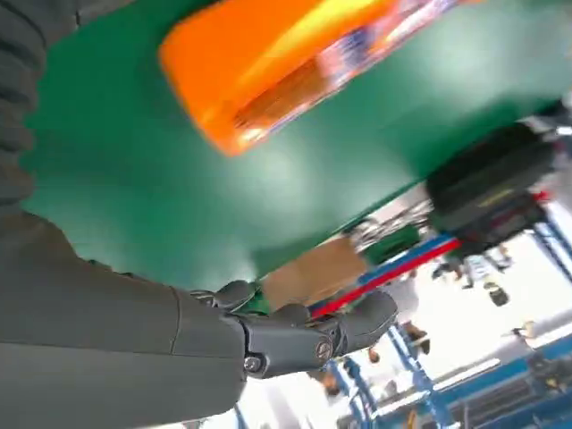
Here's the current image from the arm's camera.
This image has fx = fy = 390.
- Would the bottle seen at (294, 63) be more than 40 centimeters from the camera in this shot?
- no
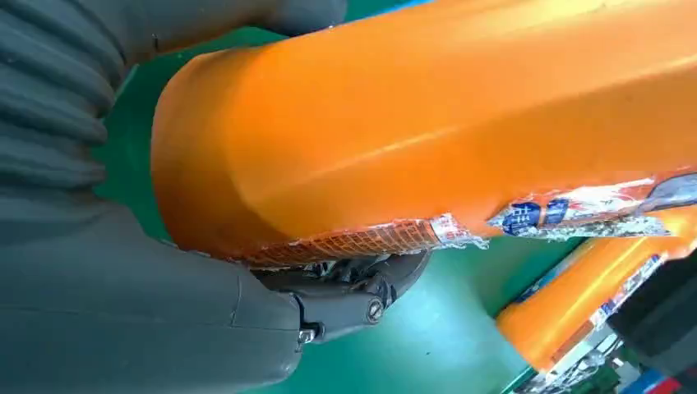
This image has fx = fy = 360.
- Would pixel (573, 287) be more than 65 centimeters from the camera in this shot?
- no
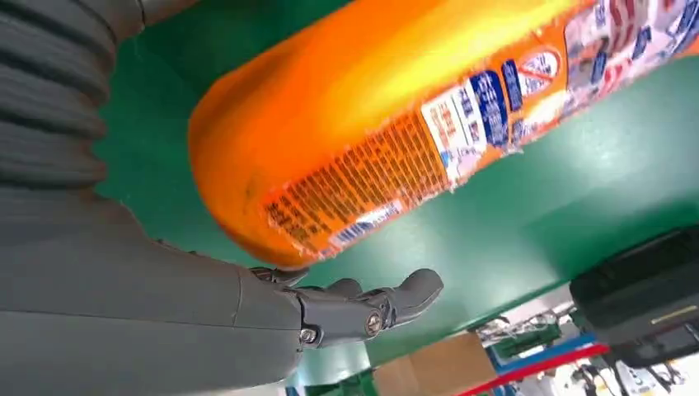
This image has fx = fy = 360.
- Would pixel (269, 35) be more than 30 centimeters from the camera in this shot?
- no
